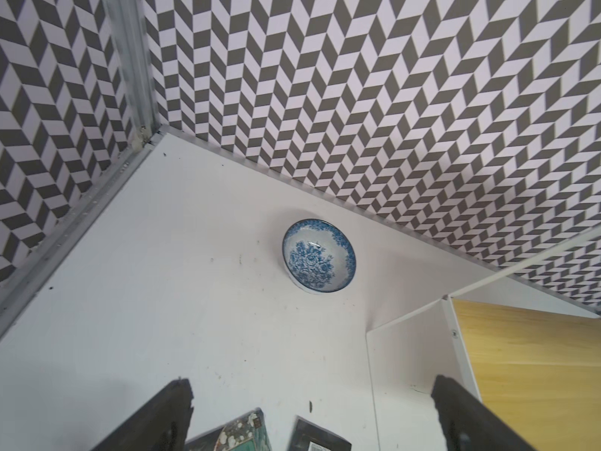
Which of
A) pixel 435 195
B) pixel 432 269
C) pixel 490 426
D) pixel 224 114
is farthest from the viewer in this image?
pixel 432 269

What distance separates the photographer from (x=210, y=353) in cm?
31.2

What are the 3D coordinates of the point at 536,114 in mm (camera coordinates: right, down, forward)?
(336, -148, 371)

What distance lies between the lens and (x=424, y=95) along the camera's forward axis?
0.378 metres

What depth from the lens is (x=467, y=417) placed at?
0.223ft

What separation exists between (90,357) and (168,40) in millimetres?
419

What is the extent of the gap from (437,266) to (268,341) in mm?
412

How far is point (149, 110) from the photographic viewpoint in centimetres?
45.6

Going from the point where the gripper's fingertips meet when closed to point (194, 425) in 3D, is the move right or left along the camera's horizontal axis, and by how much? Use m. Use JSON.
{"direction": "left", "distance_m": 0.118}

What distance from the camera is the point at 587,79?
1.089 feet

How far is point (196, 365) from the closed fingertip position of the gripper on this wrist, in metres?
0.265

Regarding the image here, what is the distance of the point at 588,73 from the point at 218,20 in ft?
1.575

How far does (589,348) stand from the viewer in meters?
0.298

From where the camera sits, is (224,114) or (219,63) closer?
(219,63)

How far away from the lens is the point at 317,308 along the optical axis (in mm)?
392

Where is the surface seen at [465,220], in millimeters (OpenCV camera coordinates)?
(342, -9, 530)

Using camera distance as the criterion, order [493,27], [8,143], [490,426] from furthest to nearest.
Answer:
[493,27] → [8,143] → [490,426]

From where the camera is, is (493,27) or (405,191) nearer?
(493,27)

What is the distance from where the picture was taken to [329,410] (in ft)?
1.056

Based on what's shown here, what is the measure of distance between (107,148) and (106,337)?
0.281 metres

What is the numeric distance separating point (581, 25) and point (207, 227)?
0.526 metres

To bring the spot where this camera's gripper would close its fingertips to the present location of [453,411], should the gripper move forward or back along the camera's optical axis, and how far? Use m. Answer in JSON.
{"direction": "back", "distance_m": 0.018}

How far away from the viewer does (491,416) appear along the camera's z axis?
68 millimetres

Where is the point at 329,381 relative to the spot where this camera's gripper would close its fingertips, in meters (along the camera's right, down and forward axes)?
(0.041, 0.149, 0.249)

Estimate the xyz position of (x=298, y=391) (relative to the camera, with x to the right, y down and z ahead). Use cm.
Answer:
(-0.2, 20.5, 32.1)

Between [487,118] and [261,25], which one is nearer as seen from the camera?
[261,25]

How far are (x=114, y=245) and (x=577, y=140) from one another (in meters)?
0.687
